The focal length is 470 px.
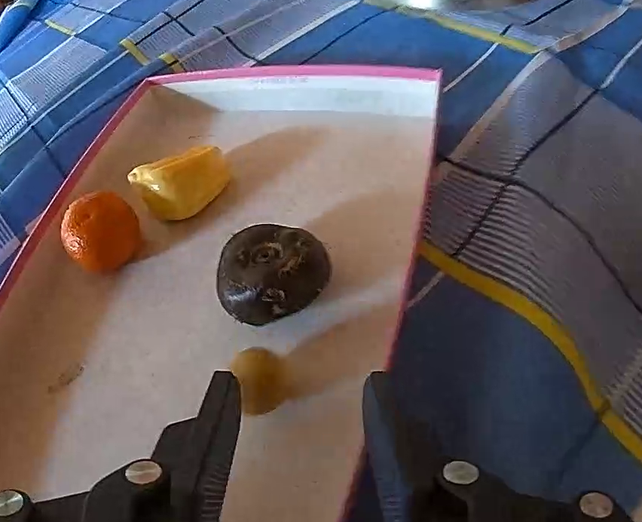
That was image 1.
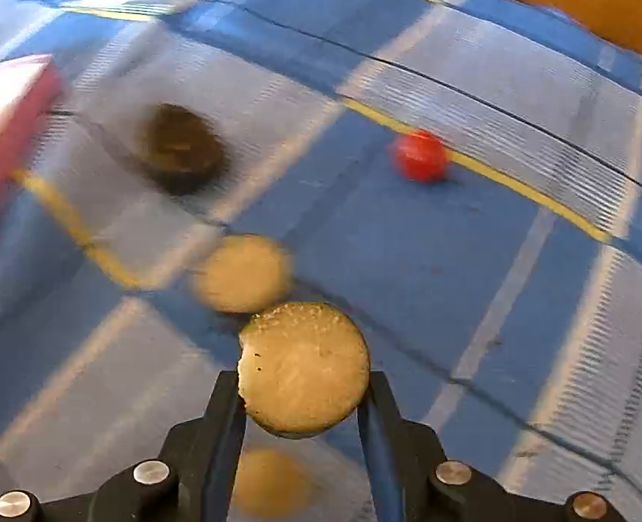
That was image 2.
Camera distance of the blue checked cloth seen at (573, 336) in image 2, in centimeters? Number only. 18.4
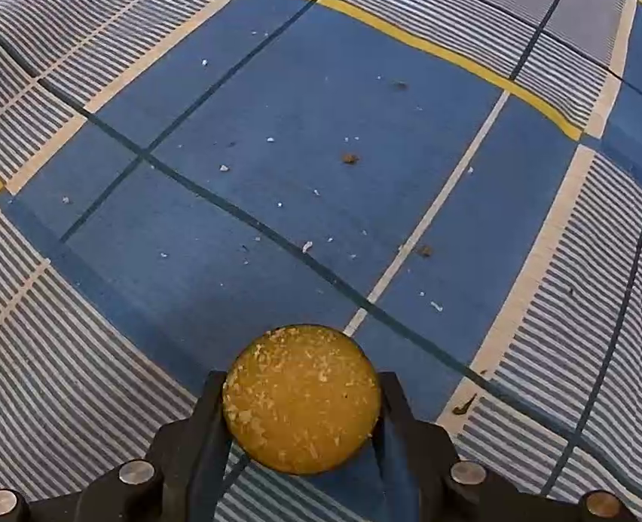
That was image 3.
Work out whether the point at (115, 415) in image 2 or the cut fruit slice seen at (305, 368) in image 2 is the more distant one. point at (115, 415) in image 2
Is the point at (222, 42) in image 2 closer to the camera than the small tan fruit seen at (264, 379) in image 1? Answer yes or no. No.
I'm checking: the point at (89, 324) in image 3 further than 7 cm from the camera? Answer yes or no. Yes.
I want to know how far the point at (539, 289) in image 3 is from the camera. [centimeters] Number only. 13.9
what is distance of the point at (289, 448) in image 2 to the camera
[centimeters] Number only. 16.5
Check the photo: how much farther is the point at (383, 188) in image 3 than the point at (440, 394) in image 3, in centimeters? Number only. 2.5
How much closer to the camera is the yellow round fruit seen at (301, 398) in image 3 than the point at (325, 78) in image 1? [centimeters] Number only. 13.2
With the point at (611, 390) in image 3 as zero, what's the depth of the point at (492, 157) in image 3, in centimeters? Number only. 3.2
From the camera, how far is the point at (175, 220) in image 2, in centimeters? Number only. 22.0
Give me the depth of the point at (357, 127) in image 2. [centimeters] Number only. 25.0
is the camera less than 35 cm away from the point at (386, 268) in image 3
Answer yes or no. Yes.
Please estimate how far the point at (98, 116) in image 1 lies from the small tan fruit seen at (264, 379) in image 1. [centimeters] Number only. 22.7
